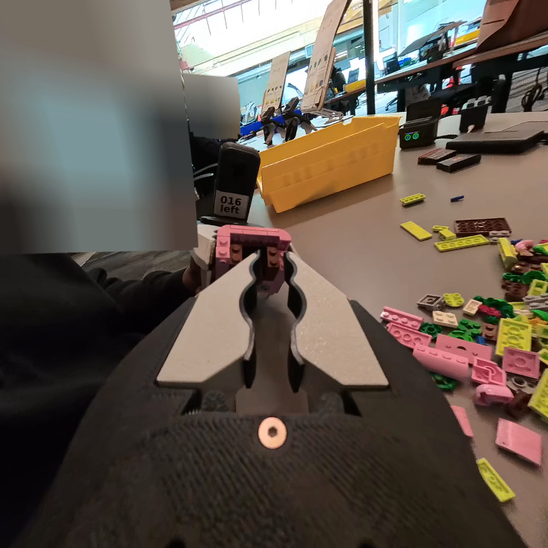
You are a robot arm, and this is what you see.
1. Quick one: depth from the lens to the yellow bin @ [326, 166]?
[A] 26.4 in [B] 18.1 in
B
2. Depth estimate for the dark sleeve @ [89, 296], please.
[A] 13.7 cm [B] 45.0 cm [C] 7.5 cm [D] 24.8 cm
D
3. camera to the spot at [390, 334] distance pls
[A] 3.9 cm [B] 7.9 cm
B
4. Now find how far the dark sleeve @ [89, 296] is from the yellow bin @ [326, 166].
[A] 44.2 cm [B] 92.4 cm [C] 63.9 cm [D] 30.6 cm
A
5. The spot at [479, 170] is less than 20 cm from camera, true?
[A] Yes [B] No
B
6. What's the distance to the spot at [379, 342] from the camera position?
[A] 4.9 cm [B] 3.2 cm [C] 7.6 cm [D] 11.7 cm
C
